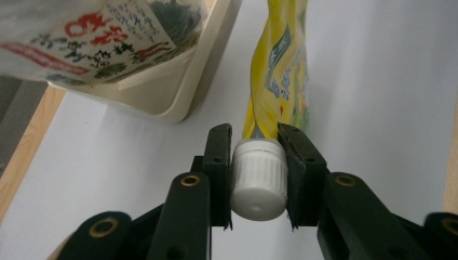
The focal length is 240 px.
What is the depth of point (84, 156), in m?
0.33
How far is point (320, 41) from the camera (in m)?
0.29
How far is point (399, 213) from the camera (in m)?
0.23
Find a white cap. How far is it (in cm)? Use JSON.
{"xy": [259, 168], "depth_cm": 8.1}
